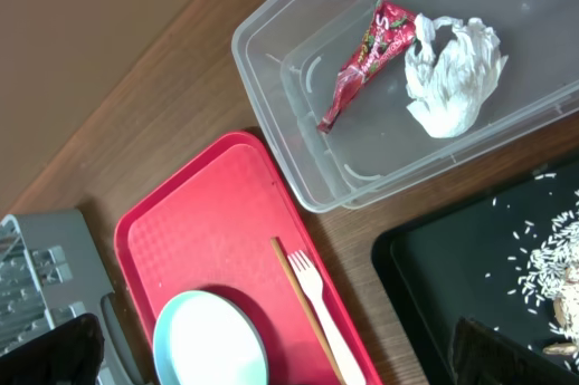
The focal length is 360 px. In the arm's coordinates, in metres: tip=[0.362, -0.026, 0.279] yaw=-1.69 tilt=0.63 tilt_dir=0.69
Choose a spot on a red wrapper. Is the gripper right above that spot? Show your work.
Red wrapper: at (389, 35)
Spot straight below the gripper: (417, 235)
Gap right in the picture ≈ -0.025 m
Gap up in the picture ≈ 0.191 m
Picture right, in the arm's axes = (cos(yaw), sin(yaw)) = (cos(-1.69), sin(-1.69)) = (-0.119, -0.993)
Picture up, in the arm's axes = (-sin(yaw), cos(yaw)) = (0.993, -0.119)
Move = gap right × picture right + gap up × picture up = -0.025 × (-0.119, -0.993) + 0.191 × (0.993, -0.119) = (0.193, 0.002) m
Target = tip + move = (0.362, -0.026) + (0.193, 0.002) = (0.555, -0.024) m
Distance to move = √(0.193² + 0.002²) = 0.193 m
Lined up (within 0.02 m)? 0.193 ≥ 0.02, so no
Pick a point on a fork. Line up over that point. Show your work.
Fork: at (303, 267)
Spot straight below the gripper: (417, 235)
Gap right in the picture ≈ -0.120 m
Gap up in the picture ≈ -0.043 m
Picture right, in the arm's axes = (cos(yaw), sin(yaw)) = (cos(-1.69), sin(-1.69)) = (-0.119, -0.993)
Picture up, in the arm's axes = (-sin(yaw), cos(yaw)) = (0.993, -0.119)
Move = gap right × picture right + gap up × picture up = -0.120 × (-0.119, -0.993) + (-0.043) × (0.993, -0.119) = (-0.028, 0.124) m
Target = tip + move = (0.362, -0.026) + (-0.028, 0.124) = (0.334, 0.098) m
Distance to move = √((-0.028)² + 0.124²) = 0.127 m
Lined up before the move (within 0.02 m)? 0.127 ≥ 0.02, so no
